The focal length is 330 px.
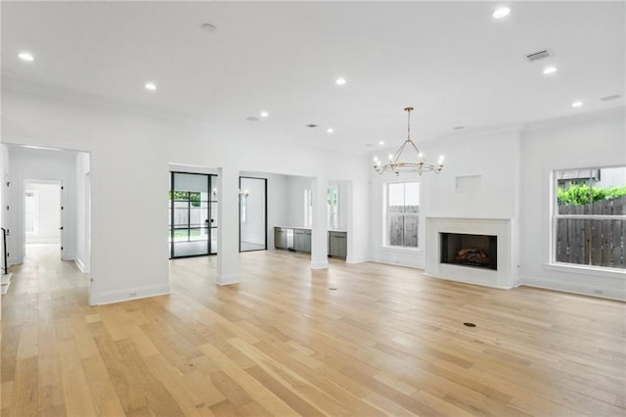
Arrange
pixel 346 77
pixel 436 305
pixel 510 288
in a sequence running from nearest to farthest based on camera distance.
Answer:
pixel 346 77, pixel 436 305, pixel 510 288

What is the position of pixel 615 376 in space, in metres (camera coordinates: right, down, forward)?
(2.64, 1.46, 2.87)

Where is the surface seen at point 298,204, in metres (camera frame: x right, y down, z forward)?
(-0.52, -0.16, 12.15)

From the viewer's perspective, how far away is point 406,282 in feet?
21.4

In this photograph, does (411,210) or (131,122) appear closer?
(131,122)

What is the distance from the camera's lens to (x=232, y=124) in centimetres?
618

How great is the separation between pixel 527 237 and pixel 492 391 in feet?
15.4

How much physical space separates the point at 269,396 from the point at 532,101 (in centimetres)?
528

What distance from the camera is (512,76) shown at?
3.99 m

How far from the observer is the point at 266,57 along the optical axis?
3502mm

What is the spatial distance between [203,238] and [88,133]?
241 inches

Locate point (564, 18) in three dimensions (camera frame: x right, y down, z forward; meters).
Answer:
(2.13, -1.61, 2.78)

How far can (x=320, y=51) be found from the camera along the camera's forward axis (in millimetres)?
3359

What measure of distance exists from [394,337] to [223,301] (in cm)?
265

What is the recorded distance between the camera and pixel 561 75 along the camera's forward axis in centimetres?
398

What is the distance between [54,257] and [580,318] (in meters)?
12.1

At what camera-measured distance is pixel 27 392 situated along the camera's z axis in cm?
256

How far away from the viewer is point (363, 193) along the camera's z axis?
9039 mm

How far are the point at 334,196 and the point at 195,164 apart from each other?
592 cm

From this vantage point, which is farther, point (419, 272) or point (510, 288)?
point (419, 272)

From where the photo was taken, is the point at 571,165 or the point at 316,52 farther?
the point at 571,165

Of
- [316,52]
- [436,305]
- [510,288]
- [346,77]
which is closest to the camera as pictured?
[316,52]

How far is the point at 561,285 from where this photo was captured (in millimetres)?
5910
